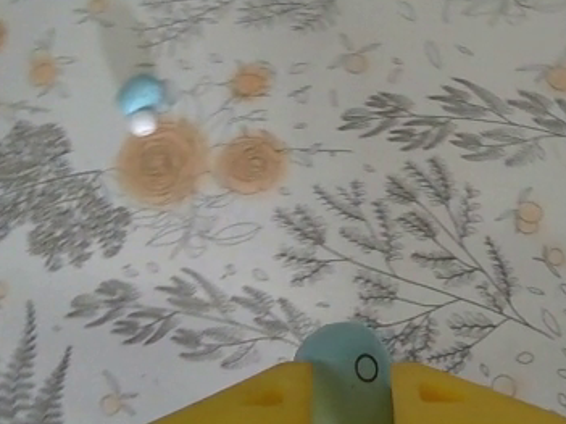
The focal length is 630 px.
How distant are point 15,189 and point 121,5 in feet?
0.330

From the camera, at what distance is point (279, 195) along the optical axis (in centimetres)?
27.5

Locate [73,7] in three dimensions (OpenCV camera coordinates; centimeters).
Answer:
(-10.4, -10.2, 31.4)

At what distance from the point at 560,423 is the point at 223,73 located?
244 mm

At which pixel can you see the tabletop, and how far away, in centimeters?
(468,173), 25.9 centimeters

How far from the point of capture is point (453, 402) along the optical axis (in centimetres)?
7.8

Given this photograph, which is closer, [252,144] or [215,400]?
[215,400]

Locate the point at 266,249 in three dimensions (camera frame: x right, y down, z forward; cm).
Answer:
(-0.6, 1.5, 27.3)

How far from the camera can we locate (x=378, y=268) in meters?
0.261

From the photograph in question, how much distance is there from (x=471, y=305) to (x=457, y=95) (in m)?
0.089

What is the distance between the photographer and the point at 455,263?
0.255 metres

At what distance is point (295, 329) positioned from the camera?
0.265m

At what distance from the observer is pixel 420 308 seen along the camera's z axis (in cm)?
25.5

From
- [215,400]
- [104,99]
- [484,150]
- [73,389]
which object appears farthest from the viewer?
[104,99]

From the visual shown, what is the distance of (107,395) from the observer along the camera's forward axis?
27.7cm

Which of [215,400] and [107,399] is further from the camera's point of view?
[107,399]

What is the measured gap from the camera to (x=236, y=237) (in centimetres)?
27.6
